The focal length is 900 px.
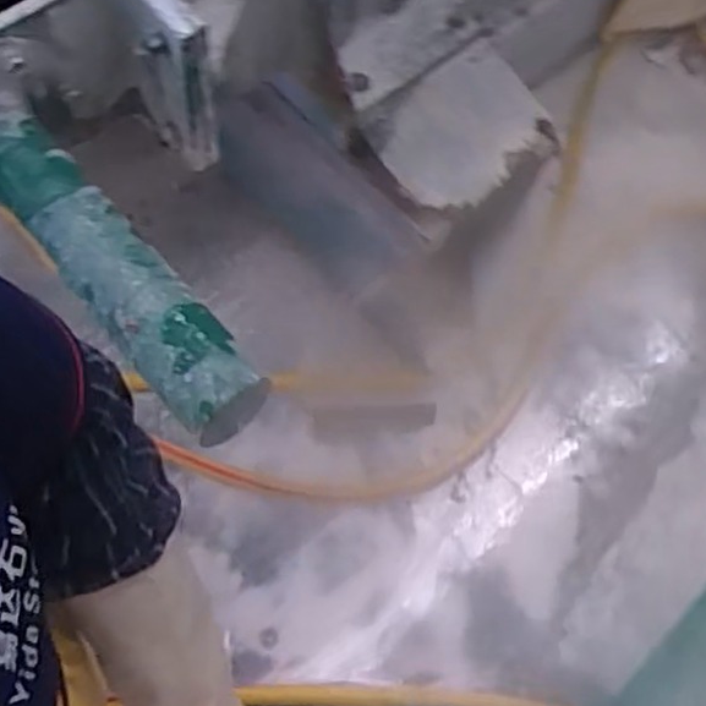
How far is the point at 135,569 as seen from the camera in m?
0.476

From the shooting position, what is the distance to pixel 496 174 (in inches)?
50.67

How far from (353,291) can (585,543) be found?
53.4 centimetres

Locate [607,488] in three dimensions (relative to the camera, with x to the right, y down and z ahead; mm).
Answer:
(404, 216, 1438)

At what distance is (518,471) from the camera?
4.723 feet

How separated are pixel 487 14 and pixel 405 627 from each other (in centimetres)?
99.4

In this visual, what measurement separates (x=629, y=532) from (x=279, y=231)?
744 mm

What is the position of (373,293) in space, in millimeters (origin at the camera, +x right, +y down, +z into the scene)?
(33, -96, 1439)

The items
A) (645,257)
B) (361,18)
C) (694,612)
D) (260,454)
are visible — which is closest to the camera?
(694,612)

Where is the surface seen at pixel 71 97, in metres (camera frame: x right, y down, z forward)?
(-0.294, -0.267, 0.937)

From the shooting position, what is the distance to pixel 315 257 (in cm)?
148.0

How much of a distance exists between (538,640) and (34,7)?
1029 millimetres

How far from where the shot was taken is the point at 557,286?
165.1 cm

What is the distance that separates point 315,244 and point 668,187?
28.84 inches

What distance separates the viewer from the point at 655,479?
1.454 metres

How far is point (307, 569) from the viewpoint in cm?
136.7

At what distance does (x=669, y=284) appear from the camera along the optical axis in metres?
1.654

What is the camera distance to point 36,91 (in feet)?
2.987

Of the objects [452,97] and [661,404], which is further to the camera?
[661,404]

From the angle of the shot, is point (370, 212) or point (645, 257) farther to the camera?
point (645, 257)

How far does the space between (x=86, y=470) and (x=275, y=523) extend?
982 millimetres

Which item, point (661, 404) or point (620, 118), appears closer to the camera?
point (661, 404)

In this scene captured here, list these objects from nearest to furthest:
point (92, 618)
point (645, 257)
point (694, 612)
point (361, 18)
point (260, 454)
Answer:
point (92, 618) → point (694, 612) → point (361, 18) → point (260, 454) → point (645, 257)
